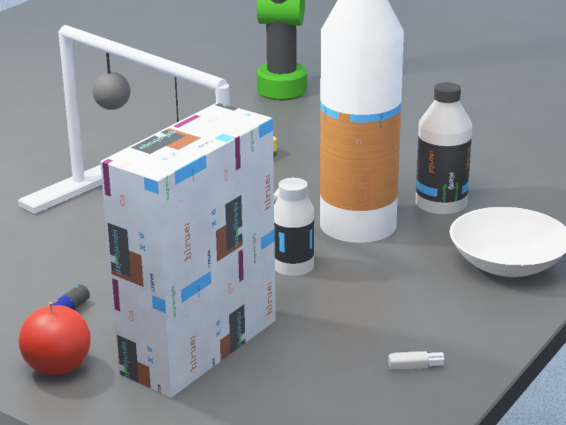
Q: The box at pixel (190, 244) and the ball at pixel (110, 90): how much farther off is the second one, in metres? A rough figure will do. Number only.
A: 0.3
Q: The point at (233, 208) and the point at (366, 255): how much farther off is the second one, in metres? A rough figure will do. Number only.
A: 0.2
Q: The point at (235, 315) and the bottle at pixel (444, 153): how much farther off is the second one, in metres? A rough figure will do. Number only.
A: 0.2
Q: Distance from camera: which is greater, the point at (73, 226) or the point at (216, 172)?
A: point at (73, 226)
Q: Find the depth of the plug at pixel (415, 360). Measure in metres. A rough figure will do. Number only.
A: 1.2
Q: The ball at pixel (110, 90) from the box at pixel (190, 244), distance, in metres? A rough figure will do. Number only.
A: 0.3
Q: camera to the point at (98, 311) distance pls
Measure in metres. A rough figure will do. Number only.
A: 1.3
